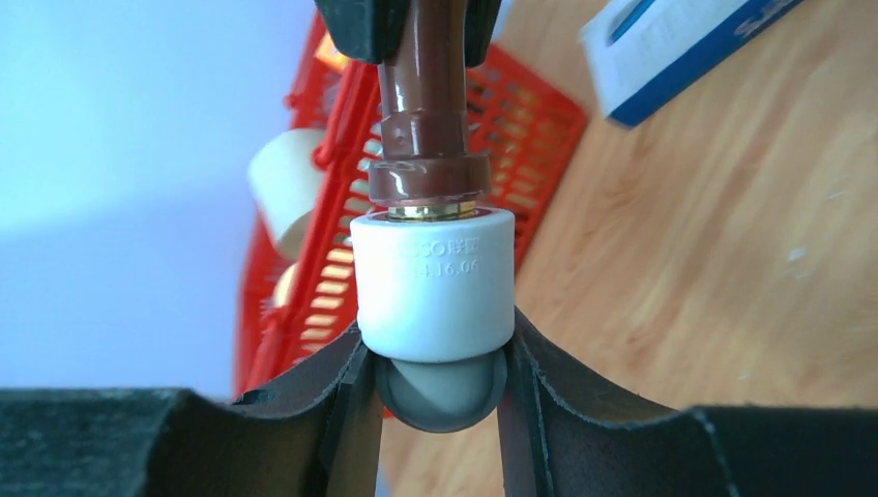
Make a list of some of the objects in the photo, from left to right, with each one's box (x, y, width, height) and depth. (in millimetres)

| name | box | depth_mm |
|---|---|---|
| red plastic basket | [235, 14, 351, 379] | 412 |
| white cylindrical container | [248, 129, 77, 132] | 474 |
| white cylindrical container | [351, 208, 164, 155] | 94 |
| blue and white box | [580, 0, 222, 127] | 360 |

